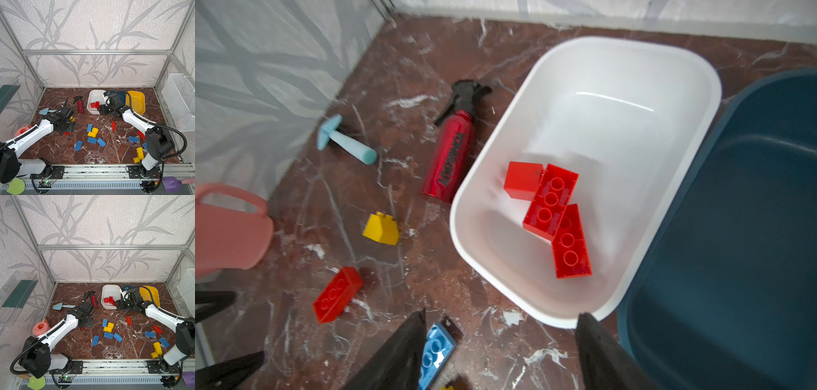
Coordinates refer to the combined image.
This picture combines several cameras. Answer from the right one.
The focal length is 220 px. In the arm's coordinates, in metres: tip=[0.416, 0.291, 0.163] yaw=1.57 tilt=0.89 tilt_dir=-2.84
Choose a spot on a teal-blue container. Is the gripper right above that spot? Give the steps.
Teal-blue container: pixel (733, 236)
Going straight down, the gripper lands at: (532, 305)
Offset right in the picture ≈ 0.167 m
Offset up in the picture ≈ 0.049 m
Picture right, in the arm's axes = (cos(yaw), sin(yaw)) = (cos(1.57), sin(1.57)) = (0.001, 1.000)
Picture up, in the arm's axes = (-sin(yaw), cos(yaw)) = (-1.000, 0.001)
Move = offset right × picture right + offset up × picture up = 0.167 × (0.001, 1.000) + 0.049 × (-1.000, 0.001) = (-0.049, 0.167) m
Goal = tip + move = (0.416, 0.291) + (-0.049, 0.167) = (0.367, 0.458) m
Length of the move = √((-0.049)² + 0.167²) = 0.174 m
Lined up (within 0.02 m)? 0.174 ≥ 0.02, so no
